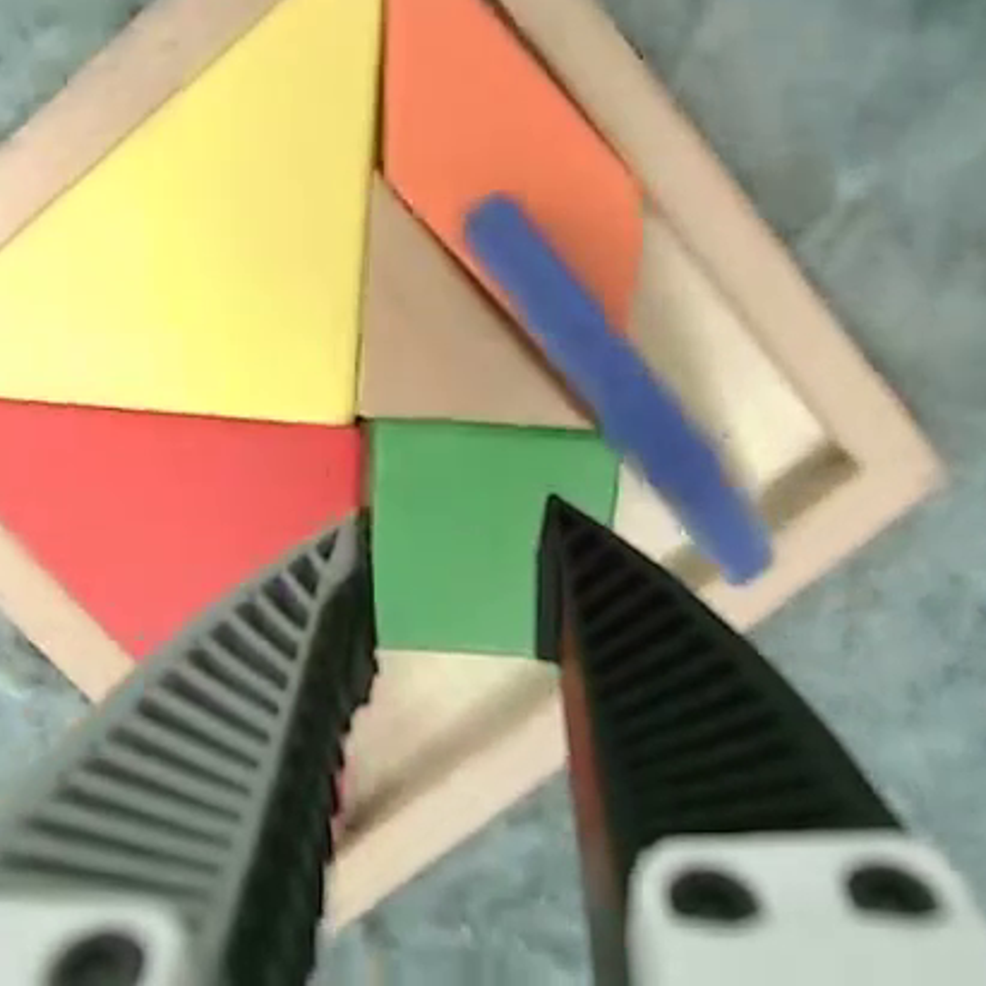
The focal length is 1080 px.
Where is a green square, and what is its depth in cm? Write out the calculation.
Pixel: (485, 519)
Opposite edges: (481, 653), (495, 425)
Apparent size = sqrt((495 - 481)^2 + (653 - 425)^2) = 228 px
Physical size ≈ 3.4 cm
Depth = focal length * physical size / apparent size = 1080 * 3.4 / 228 = 16.1 cm
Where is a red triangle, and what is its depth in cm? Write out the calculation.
Pixel: (133, 495)
Opposite edges: (106, 632), (123, 414)
Apparent size = sqrt((123 - 106)^2 + (632 - 414)^2) = 219 px
Physical size ≈ 3.4 cm
Depth = focal length * physical size / apparent size = 1080 * 3.4 / 219 = 16.8 cm
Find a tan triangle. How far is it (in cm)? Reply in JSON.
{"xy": [430, 339], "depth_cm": 15.4}
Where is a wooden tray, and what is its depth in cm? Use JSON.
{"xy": [790, 339], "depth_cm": 15.6}
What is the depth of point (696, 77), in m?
0.15
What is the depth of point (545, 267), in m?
0.15
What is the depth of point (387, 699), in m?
0.17
